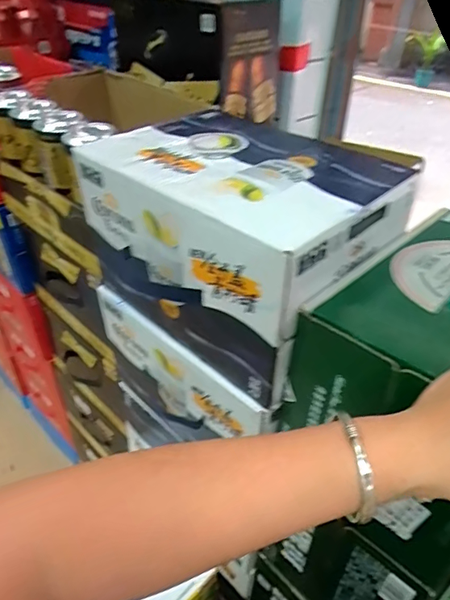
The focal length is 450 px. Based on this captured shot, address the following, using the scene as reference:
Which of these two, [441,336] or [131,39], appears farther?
[131,39]

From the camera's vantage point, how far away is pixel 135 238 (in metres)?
0.440

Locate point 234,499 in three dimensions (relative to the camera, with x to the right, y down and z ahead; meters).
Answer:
(0.005, 0.105, 0.237)

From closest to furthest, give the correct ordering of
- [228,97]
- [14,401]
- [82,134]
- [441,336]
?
[441,336]
[82,134]
[228,97]
[14,401]

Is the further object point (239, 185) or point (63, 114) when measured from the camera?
point (63, 114)

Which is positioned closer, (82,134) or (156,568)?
(156,568)

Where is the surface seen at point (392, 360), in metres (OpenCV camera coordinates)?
(0.113, 0.041, 0.305)

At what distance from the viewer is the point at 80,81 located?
2.408 feet

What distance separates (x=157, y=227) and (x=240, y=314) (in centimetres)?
11.1

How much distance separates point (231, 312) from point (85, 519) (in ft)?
0.650

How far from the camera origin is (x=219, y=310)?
0.393 m

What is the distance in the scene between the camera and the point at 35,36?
878mm

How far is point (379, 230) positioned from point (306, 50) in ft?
1.747

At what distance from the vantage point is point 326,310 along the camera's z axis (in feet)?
1.122

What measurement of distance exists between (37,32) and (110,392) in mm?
704

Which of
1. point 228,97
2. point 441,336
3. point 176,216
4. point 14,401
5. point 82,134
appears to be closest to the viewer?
point 441,336

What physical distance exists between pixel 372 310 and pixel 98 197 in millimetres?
288

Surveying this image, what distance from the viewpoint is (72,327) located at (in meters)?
0.750

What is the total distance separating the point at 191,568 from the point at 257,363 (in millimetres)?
180

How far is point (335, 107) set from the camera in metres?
0.927

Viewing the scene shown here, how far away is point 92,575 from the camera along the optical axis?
225mm

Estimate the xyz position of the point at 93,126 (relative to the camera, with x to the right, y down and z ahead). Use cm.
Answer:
(-15.2, -20.1, 52.1)

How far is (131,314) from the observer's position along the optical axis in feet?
1.763
